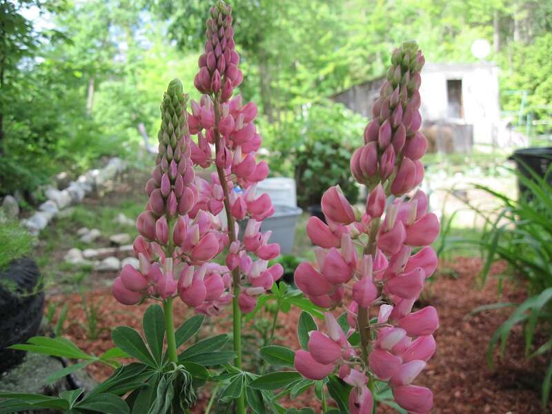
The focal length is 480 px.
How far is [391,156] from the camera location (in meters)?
0.52

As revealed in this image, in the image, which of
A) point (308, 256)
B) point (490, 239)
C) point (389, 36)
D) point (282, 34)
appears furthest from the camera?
point (389, 36)

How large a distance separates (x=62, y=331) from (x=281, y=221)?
7.14ft

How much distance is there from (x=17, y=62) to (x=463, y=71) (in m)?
7.28

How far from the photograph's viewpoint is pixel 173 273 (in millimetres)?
652

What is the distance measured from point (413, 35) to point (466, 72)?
5.06 ft

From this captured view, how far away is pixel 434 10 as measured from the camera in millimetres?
8766

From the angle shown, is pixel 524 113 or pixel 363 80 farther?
pixel 363 80

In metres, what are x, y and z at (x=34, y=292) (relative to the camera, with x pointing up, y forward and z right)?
(-0.22, 1.23, -0.62)

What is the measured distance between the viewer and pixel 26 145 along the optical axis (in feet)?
13.6

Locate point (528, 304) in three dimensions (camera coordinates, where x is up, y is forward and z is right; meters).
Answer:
(-0.31, 1.52, 0.80)

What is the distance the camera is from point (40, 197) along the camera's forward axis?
4535 millimetres

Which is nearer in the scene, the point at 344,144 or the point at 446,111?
the point at 344,144

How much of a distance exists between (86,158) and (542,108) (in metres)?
5.63

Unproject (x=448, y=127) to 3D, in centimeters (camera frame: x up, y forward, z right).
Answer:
(148, 897, 323)

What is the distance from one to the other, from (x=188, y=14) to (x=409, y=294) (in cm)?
736

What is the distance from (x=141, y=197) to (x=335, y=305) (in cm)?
551

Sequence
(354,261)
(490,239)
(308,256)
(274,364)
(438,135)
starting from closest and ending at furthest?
(354,261) < (274,364) < (490,239) < (308,256) < (438,135)

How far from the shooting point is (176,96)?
2.04 feet

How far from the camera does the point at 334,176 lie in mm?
5809

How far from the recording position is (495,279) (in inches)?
109

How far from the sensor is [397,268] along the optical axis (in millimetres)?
538
